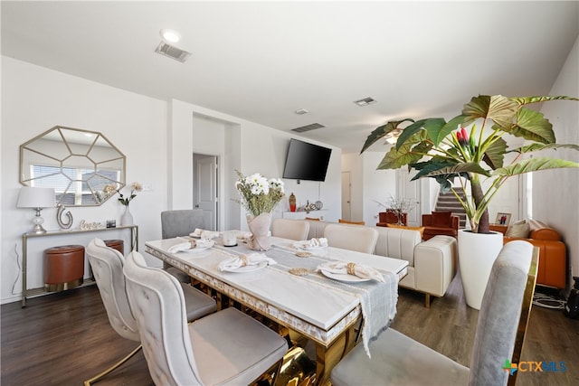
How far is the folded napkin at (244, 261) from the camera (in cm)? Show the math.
Edge pixels: (218, 269), (272, 258)
Actual size ~ 31.9 cm
Size in pixels = sqrt((272 - 218)**2 + (269 - 258)**2) = 55 px
Focal length ~ 240 px
Distance from the camera = focal length * actual size / size in pixels = 240 * 31.9 / 55 = 139.2 cm
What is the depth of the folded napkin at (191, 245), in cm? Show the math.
Edge pixels: (169, 247), (214, 243)
Actual size ~ 34.2 cm
Size in pixels = sqrt((214 - 169)**2 + (247 - 243)**2) = 45 px
Distance from the camera = focal length * actual size / size in pixels = 240 * 34.2 / 45 = 182.4 cm
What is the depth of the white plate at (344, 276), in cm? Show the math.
Edge pixels: (319, 272), (369, 281)
Actual size ~ 25.1 cm
Size in pixels = sqrt((369 - 319)**2 + (281 - 272)**2) = 51 px
Distance from the camera = focal length * actual size / size in pixels = 240 * 25.1 / 51 = 118.1 cm
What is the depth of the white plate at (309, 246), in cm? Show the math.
Edge pixels: (292, 245), (327, 245)
Actual size ~ 26.8 cm
Size in pixels = 327 - 292 = 35 px
Distance from the camera = focal length * actual size / size in pixels = 240 * 26.8 / 35 = 183.8 cm
